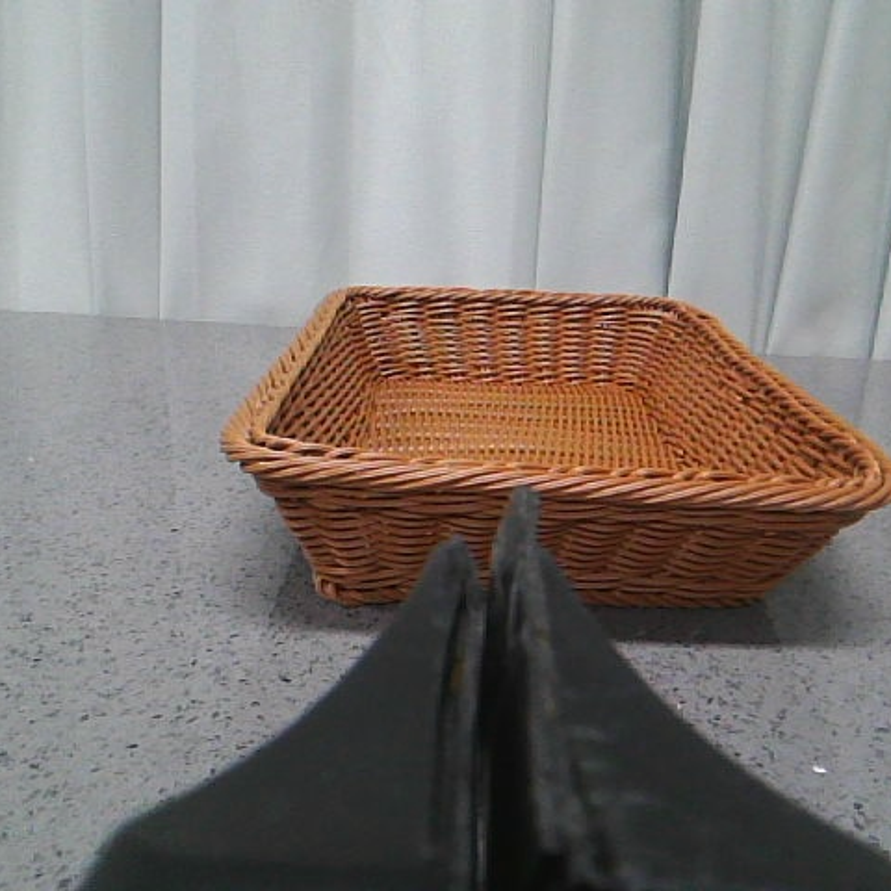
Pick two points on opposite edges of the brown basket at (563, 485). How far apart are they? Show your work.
Real span ≈ 24.2 cm
Edges: (221, 446), (878, 446)
Span in pixels = 878 − 221 = 657 px
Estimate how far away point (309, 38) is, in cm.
72.0
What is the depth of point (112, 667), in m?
0.297
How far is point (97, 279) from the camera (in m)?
0.773
